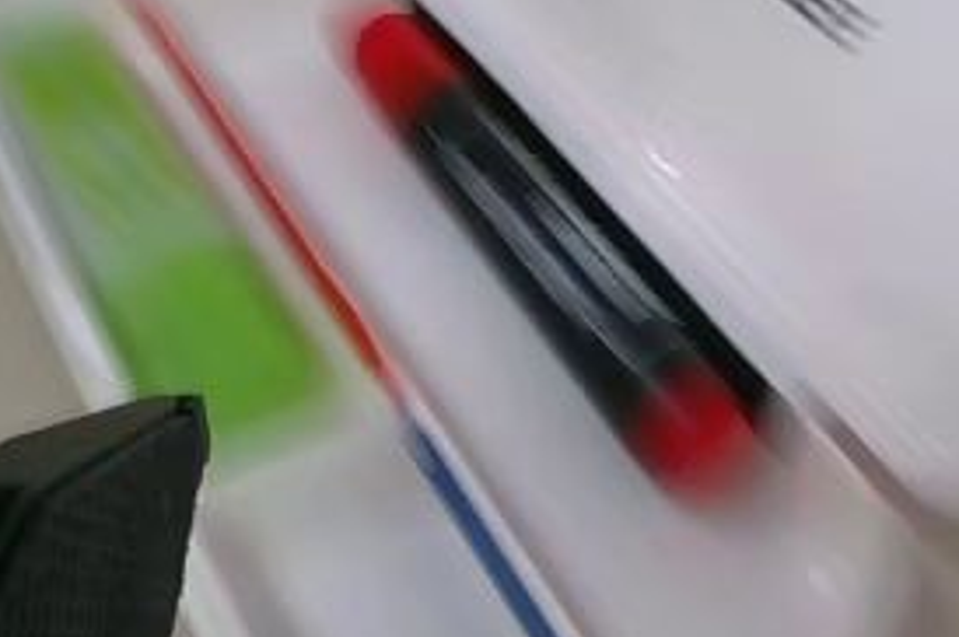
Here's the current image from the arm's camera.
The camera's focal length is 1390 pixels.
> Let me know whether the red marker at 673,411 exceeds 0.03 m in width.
no
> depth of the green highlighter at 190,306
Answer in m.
about 0.22 m
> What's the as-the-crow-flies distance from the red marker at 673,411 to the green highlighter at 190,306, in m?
about 0.08 m
